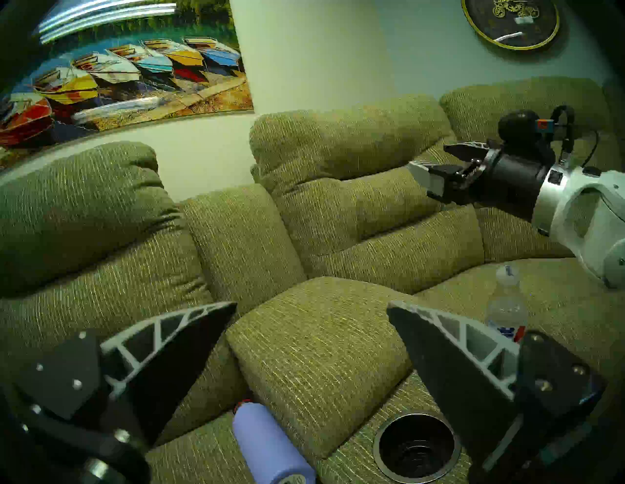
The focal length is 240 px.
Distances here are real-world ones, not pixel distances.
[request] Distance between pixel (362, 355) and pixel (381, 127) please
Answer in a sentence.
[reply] My estimate is 695 mm.
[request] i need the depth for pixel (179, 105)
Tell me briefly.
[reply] Looks like 828 mm.
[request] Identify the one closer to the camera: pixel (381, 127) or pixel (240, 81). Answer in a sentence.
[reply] Pixel (381, 127) is nearer.
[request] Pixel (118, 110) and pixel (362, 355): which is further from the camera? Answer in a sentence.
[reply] It's pixel (118, 110).
